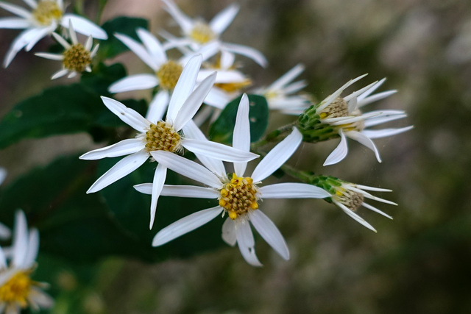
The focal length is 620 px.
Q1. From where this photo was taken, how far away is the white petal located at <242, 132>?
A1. 9.3cm.

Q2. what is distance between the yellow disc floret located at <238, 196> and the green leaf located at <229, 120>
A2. 1.5cm.

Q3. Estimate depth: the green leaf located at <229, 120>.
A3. 10.4cm.

